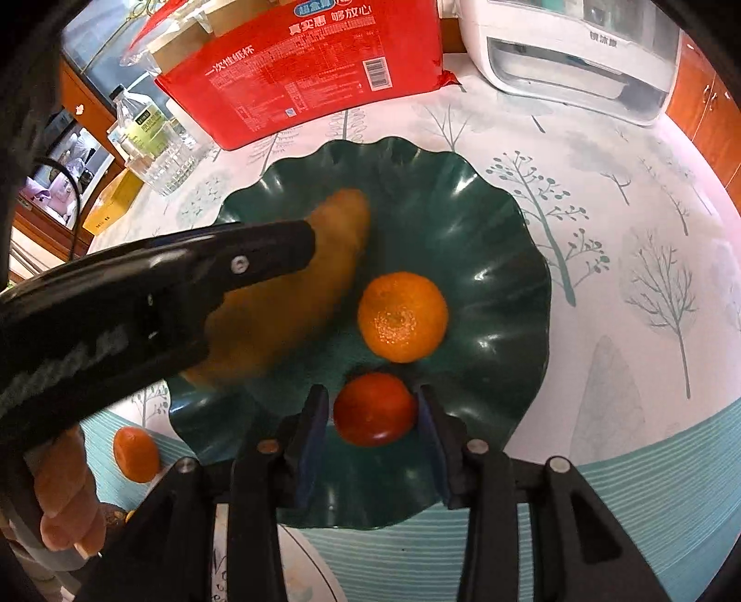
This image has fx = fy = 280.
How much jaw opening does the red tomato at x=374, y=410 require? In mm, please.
35
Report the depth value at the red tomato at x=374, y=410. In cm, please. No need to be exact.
11
